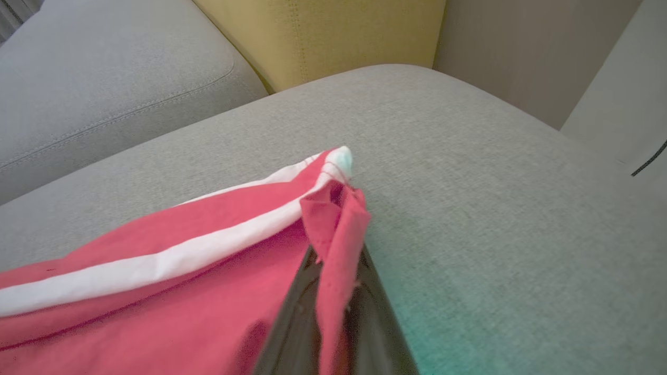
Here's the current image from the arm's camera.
(1) Report the depth value at the spot at pixel column 544, row 309.
Solution: The depth is 115 millimeters.
(2) Report the depth value at the spot at pixel column 214, row 146.
Solution: The depth is 227 millimeters.
(3) Report the depth value at the spot at pixel column 114, row 204.
Solution: The depth is 187 millimeters.
(4) Report the depth value at the spot at pixel column 135, row 227.
Solution: The depth is 134 millimeters.
(5) Report the depth value at the spot at pixel column 563, row 79.
Solution: The depth is 404 millimeters.
(6) Report the depth value at the spot at pixel column 450, row 99.
Solution: The depth is 244 millimeters.
